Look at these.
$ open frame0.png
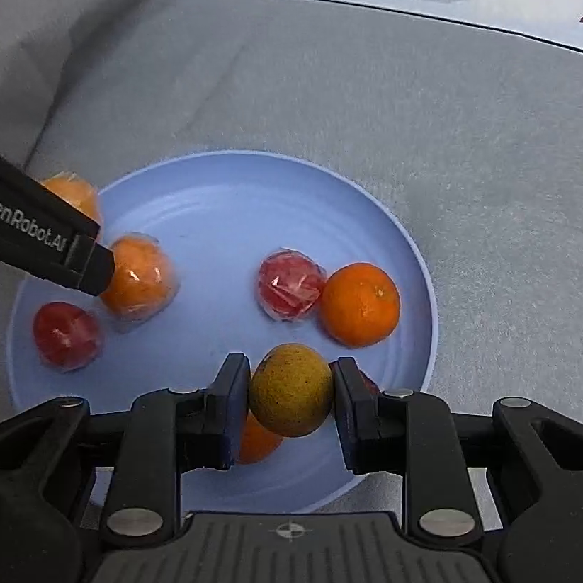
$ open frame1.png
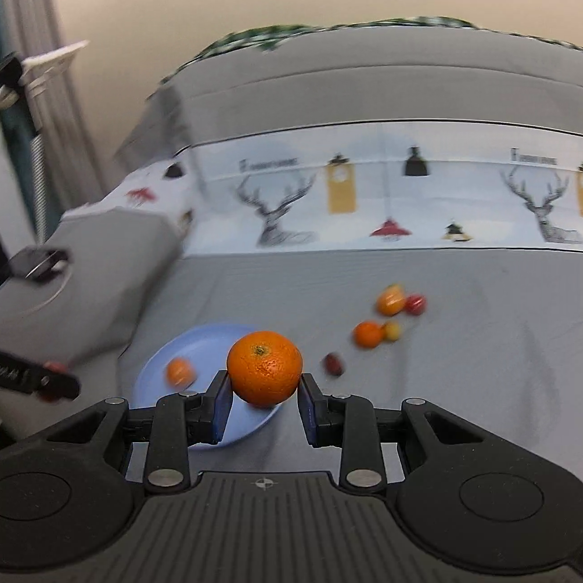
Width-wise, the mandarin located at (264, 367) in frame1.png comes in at 31 millimeters.
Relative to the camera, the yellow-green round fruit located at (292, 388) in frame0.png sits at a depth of 132 millimeters.
